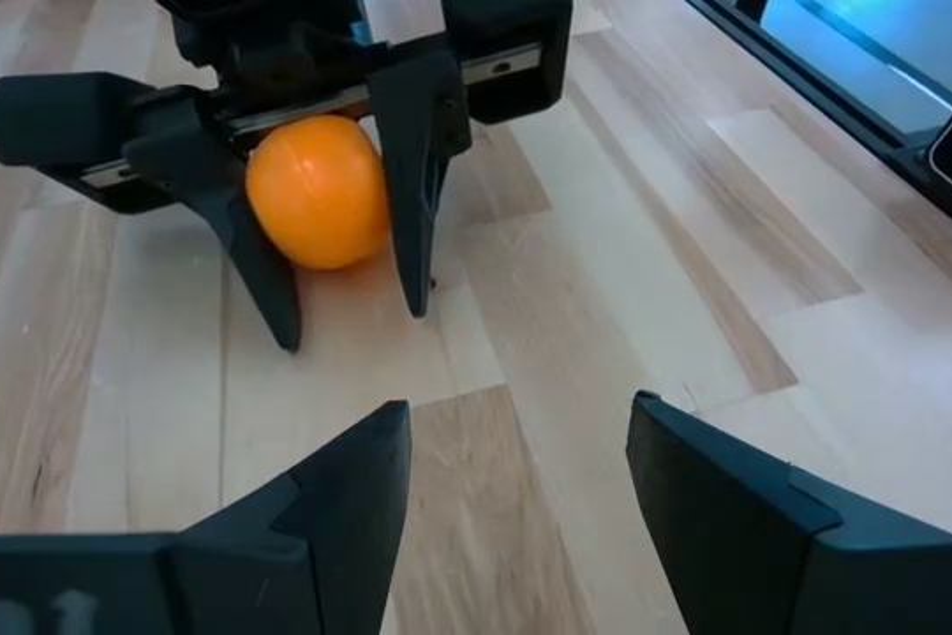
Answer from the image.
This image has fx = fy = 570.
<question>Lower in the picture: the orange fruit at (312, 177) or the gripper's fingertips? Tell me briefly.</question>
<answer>The gripper's fingertips are lower in the picture.</answer>
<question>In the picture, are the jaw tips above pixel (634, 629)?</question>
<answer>Yes.</answer>
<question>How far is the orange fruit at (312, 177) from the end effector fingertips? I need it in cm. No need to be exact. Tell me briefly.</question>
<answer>Around 11 centimetres, I'd say.</answer>
